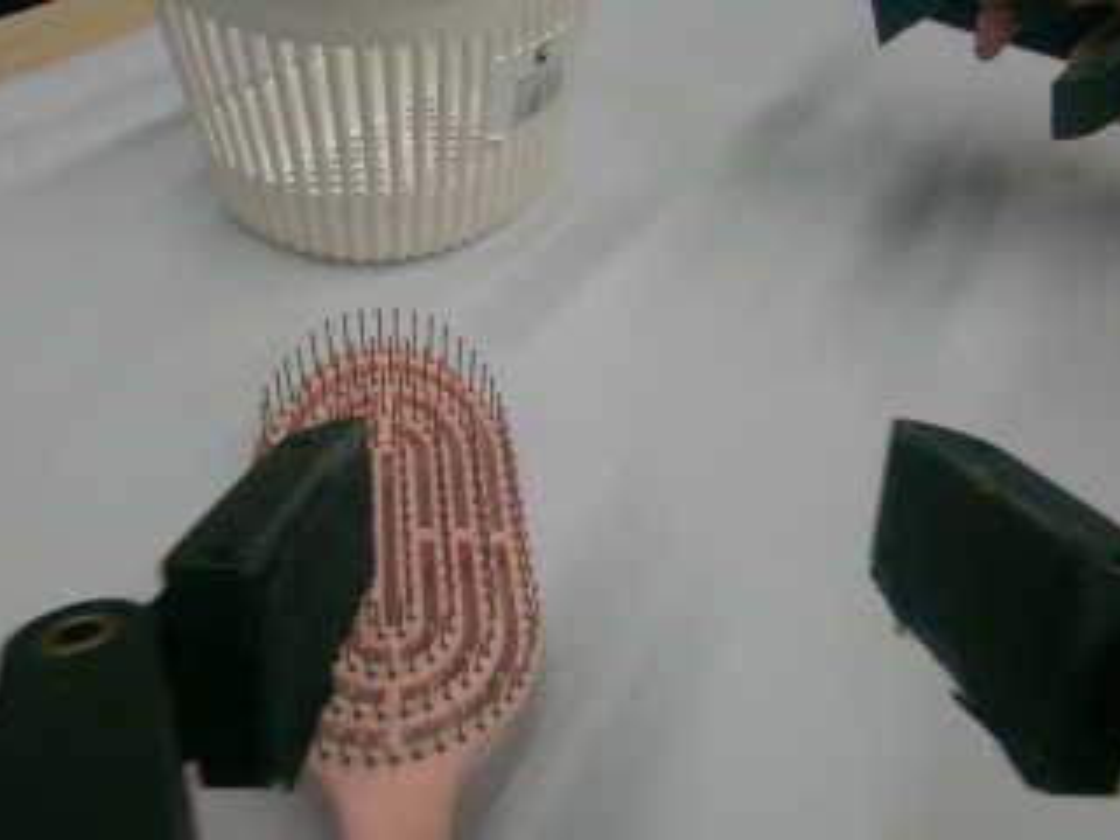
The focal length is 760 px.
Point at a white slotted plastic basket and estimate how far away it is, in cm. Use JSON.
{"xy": [376, 106], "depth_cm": 22.8}
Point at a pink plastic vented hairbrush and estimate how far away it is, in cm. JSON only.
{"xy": [432, 673], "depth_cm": 16.9}
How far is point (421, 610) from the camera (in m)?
0.182
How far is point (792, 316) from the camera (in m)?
0.289
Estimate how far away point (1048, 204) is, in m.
0.362
